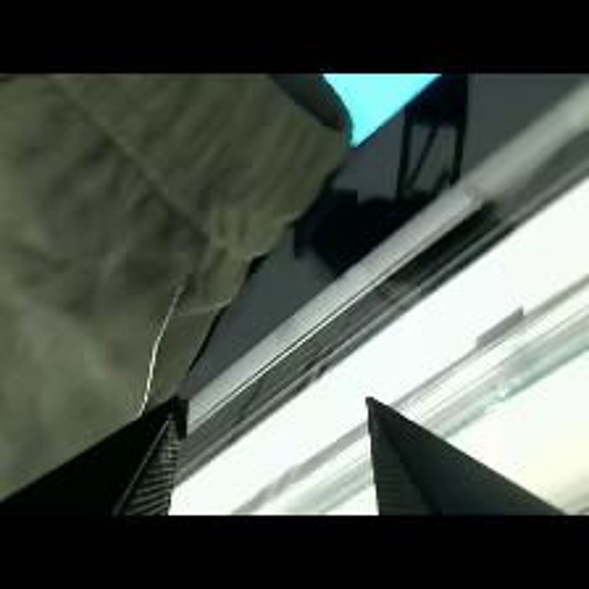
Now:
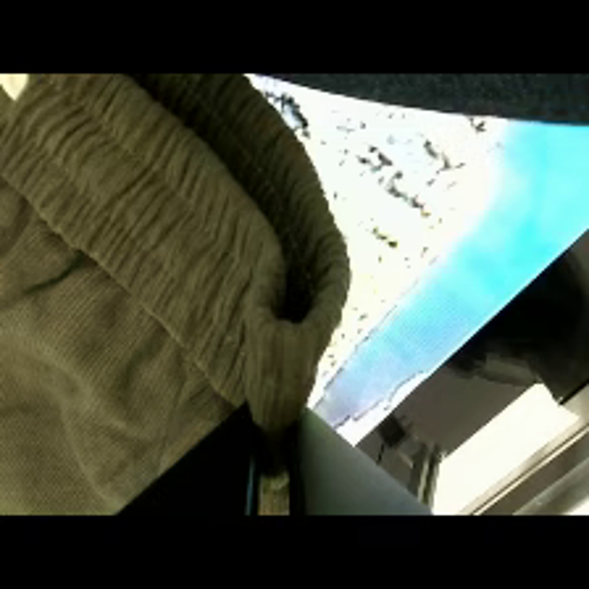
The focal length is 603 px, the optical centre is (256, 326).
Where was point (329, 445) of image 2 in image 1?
on the gripper
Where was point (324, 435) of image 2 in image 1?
on the gripper
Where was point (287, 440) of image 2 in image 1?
on the gripper
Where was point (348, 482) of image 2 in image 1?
on the gripper
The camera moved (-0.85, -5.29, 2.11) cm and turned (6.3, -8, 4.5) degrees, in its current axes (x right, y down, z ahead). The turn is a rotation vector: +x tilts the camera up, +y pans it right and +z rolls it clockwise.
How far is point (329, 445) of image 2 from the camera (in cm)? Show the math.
Same point in image 1: it moves with the camera, so can't triangulate
Depth: about 13.2 cm
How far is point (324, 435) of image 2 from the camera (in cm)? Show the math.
Same point in image 1: it moves with the camera, so can't triangulate
Depth: about 13.9 cm
